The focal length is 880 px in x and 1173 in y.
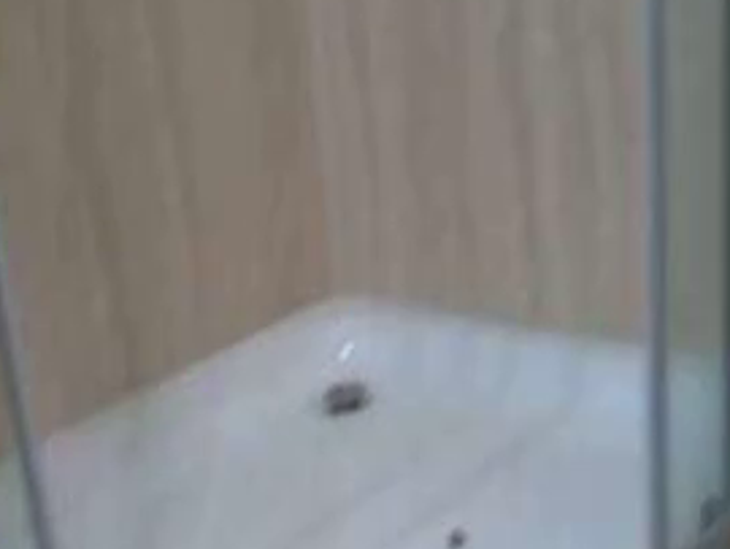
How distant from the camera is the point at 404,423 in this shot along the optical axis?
1117mm

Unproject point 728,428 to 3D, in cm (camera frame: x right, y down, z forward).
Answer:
(28.6, 9.1, 68.7)

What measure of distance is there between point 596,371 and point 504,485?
0.744 feet

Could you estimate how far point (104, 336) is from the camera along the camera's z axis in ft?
3.88

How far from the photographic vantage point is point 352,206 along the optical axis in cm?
134.7

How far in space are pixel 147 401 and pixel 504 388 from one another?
0.50 m

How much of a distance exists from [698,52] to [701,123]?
3.8cm

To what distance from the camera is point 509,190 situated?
45.85 inches

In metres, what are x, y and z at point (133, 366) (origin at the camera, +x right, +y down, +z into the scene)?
(-0.325, 0.096, 1.224)

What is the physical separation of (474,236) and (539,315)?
127 mm

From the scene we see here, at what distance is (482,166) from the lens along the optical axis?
1.19m

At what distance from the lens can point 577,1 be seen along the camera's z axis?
106.0 cm

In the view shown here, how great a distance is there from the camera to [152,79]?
121.9cm

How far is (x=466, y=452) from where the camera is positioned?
1022 millimetres

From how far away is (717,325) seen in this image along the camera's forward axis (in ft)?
2.19

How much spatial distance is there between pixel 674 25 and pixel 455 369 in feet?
2.11

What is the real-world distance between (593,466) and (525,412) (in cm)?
15.1

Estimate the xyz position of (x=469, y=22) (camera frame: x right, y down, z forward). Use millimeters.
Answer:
(136, -248, 1161)
